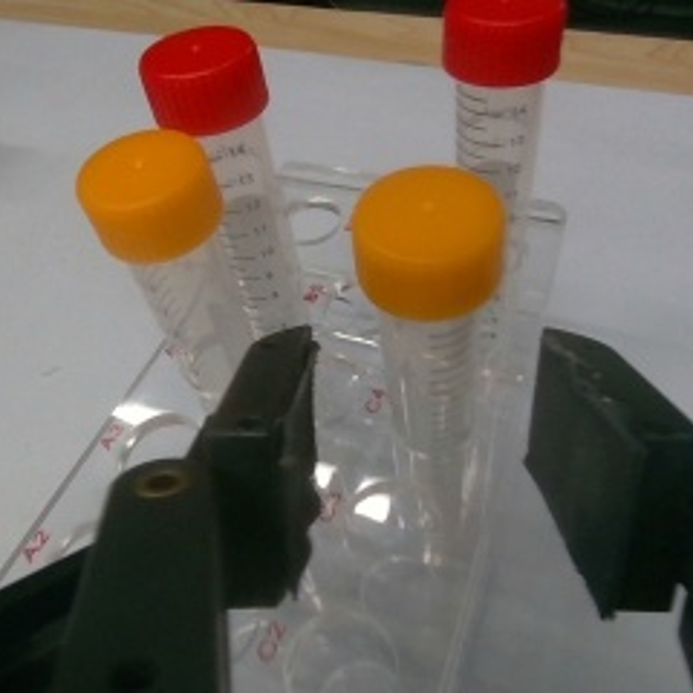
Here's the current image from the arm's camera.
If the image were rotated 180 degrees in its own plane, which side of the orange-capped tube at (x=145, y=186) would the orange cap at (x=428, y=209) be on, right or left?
left
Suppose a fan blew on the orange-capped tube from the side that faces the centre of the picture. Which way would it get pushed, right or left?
left
